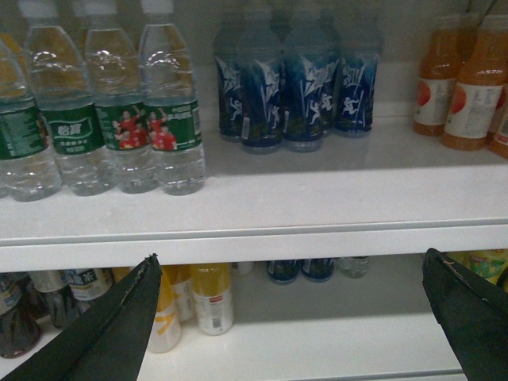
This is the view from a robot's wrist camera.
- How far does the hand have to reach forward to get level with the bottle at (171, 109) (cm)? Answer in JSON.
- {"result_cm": 28.2}
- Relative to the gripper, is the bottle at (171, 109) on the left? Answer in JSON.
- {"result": true}
